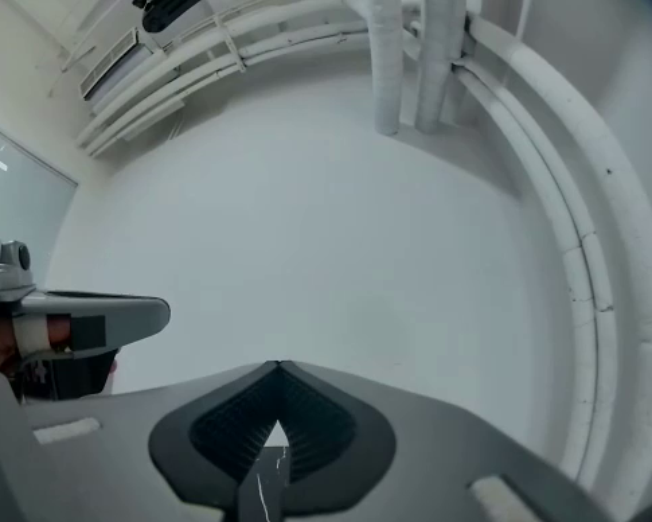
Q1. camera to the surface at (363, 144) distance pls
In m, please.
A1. About 0.86 m

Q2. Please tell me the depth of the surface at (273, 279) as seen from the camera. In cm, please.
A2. About 72 cm

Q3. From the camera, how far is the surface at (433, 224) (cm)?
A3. About 71 cm

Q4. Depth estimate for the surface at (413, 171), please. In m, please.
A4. About 0.79 m

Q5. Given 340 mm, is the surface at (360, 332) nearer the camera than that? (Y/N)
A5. N

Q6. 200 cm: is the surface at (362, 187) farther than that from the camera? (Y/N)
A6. N

